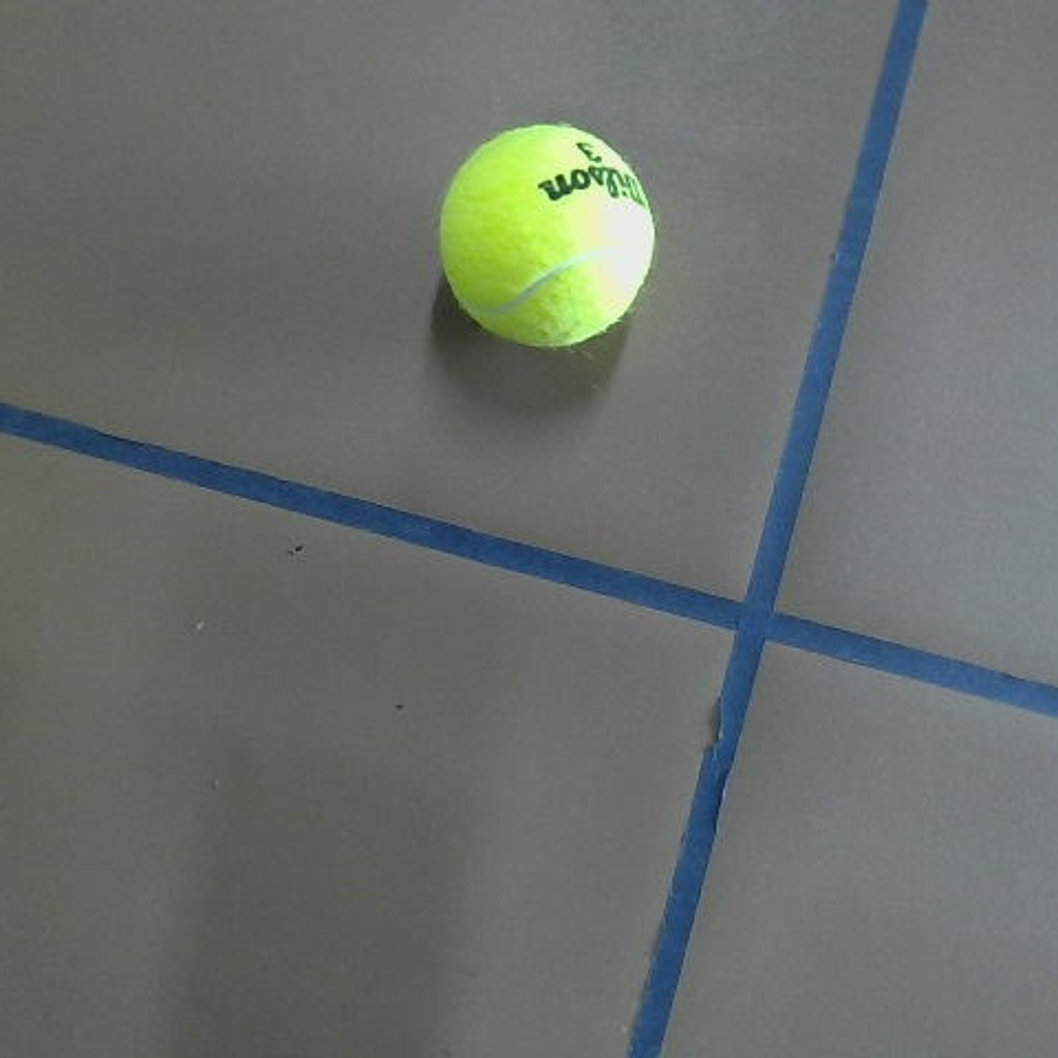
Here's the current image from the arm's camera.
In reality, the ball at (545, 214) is 66 millimeters wide.
